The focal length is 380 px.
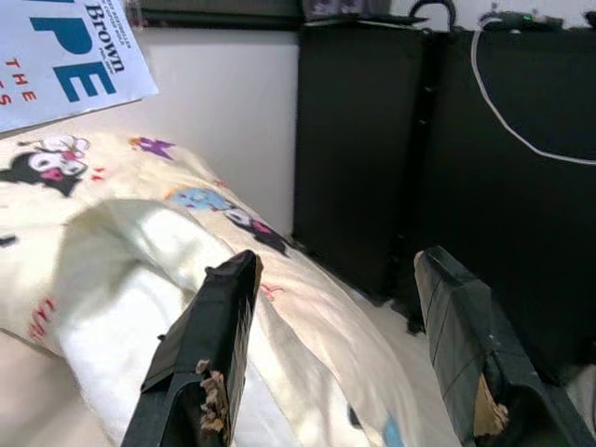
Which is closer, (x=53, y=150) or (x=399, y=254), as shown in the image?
(x=53, y=150)

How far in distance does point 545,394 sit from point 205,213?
2.110 ft

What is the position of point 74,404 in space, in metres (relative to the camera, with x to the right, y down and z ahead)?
(-0.224, 0.185, 0.372)

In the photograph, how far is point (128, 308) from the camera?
1.114 ft

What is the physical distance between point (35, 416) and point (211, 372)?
0.41m

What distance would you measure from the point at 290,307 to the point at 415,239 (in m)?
0.62

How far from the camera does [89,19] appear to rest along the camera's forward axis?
0.811ft

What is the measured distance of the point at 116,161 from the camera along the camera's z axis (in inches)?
32.65

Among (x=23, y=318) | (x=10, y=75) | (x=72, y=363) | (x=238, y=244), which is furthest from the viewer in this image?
(x=238, y=244)

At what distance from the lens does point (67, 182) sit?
0.74 meters

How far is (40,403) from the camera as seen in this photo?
1.217 feet

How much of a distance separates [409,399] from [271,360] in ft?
0.82

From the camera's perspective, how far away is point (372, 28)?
89.8 cm

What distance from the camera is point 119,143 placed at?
889 mm

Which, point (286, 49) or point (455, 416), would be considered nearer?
point (455, 416)

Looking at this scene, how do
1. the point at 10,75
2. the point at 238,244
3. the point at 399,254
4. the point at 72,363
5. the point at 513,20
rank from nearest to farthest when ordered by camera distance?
1. the point at 10,75
2. the point at 72,363
3. the point at 238,244
4. the point at 513,20
5. the point at 399,254

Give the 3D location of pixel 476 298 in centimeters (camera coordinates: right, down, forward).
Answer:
(3.7, 1.7, 7.9)

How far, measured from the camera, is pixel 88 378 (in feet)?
1.03

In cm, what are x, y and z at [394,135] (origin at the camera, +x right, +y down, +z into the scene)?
(23.2, -20.2, 93.5)

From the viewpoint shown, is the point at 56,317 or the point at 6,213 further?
the point at 6,213

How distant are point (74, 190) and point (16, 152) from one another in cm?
20.0

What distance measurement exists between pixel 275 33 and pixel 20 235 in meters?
0.85

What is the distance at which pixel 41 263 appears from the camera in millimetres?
424
